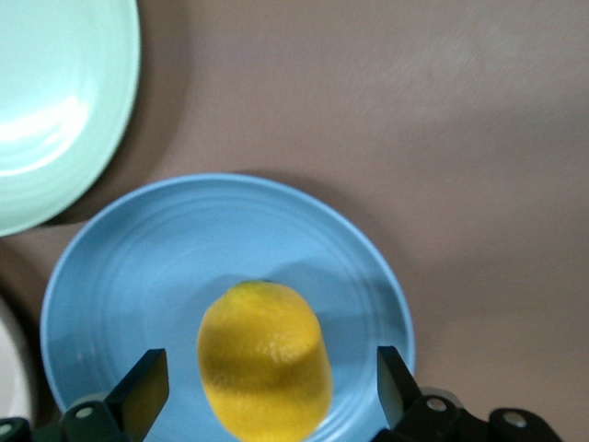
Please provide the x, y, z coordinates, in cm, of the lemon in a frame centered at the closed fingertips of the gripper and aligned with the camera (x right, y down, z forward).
-0.2, -0.4, -2.2

